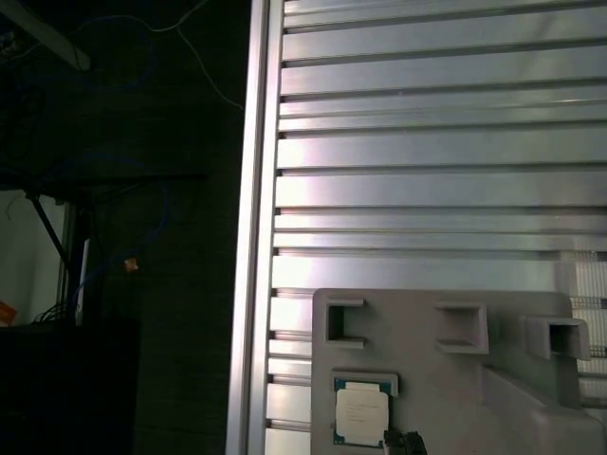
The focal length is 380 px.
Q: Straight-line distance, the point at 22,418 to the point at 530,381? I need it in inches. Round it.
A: About 46 inches
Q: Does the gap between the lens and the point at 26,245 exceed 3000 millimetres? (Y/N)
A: N
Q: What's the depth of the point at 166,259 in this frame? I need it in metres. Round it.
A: About 1.24 metres
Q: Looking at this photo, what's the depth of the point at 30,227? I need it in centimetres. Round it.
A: About 114 centimetres
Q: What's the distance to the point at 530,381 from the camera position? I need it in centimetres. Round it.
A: About 32 centimetres
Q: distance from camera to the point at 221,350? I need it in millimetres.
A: About 1181 millimetres
